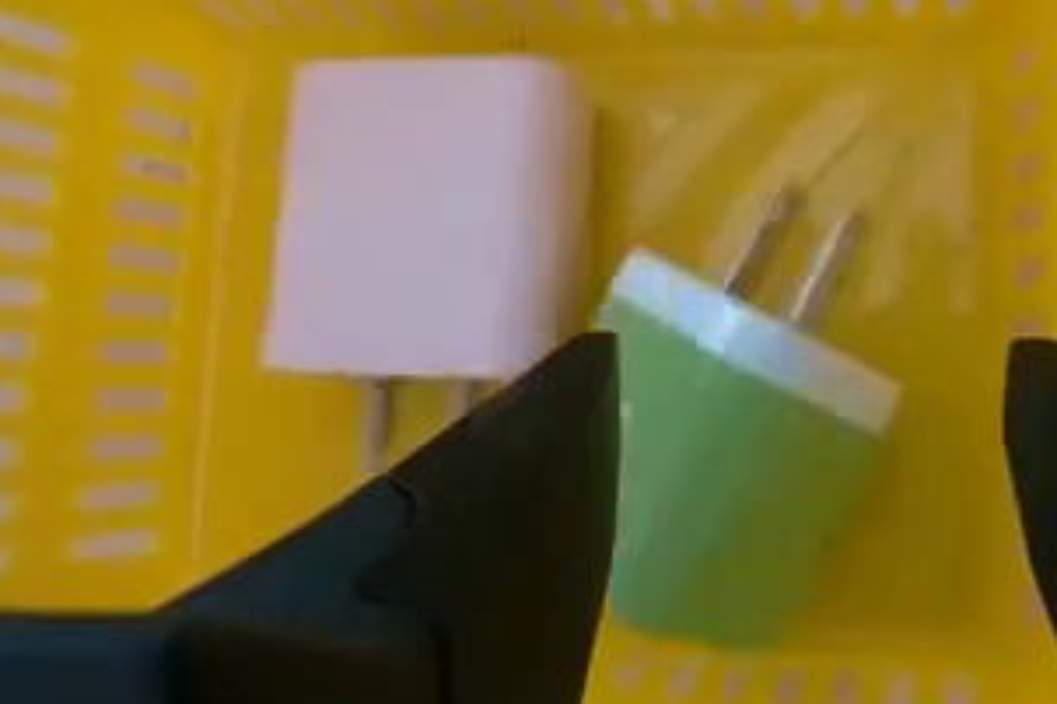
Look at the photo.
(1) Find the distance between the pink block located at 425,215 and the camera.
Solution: approximately 15.5 cm
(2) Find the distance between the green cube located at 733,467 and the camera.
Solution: approximately 14.5 cm
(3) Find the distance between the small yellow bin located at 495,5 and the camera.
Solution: approximately 16.9 cm
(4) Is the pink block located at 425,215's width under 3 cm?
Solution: no
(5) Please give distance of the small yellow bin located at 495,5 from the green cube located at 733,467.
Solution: approximately 7.6 cm
